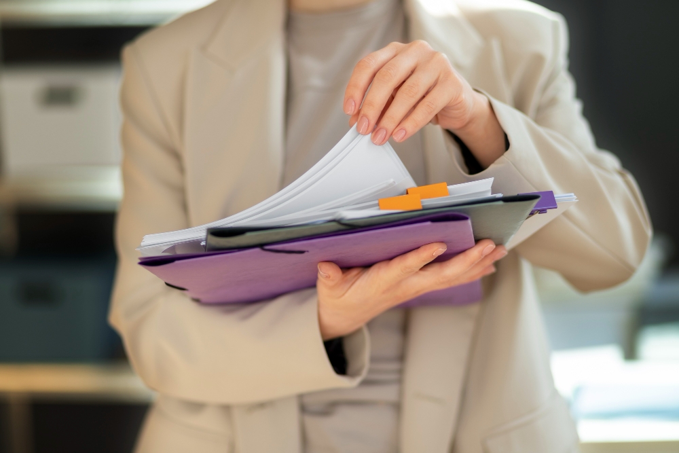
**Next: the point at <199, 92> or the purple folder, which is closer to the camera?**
The purple folder

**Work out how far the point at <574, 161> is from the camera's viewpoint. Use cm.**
91.0 centimetres

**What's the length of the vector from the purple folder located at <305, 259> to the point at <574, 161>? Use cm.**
32.5 centimetres

